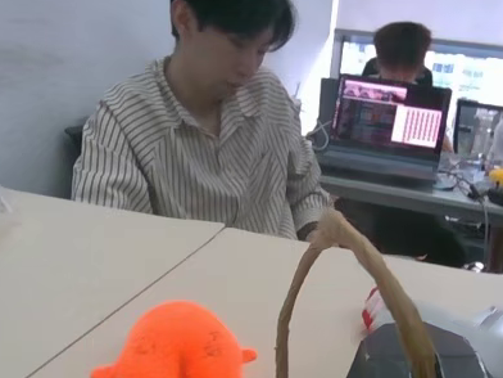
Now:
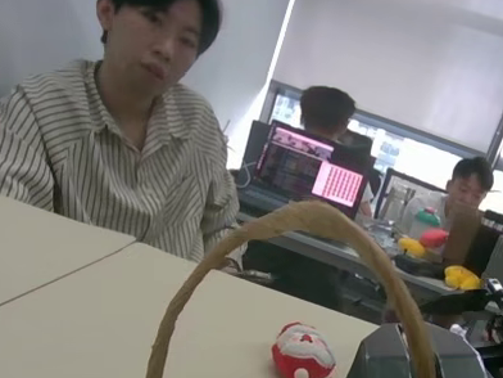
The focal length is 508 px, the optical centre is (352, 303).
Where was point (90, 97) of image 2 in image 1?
[164, 95]
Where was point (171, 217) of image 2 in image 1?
[257, 195]
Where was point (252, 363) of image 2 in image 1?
[347, 330]
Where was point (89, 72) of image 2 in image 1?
[159, 71]
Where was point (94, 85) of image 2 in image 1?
[166, 83]
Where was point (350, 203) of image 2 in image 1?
[433, 144]
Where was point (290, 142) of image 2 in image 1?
[361, 92]
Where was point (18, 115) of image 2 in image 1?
[106, 128]
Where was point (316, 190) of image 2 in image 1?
[395, 137]
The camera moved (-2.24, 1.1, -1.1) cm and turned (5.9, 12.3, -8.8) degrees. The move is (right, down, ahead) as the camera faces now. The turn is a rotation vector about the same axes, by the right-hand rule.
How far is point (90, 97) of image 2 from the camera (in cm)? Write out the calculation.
In image 1: (164, 95)
Lens distortion: too large to triangulate
Estimated depth ≈ 89.6 cm
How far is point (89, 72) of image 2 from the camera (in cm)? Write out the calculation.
In image 1: (159, 71)
Lens distortion: too large to triangulate
Estimated depth ≈ 90.9 cm
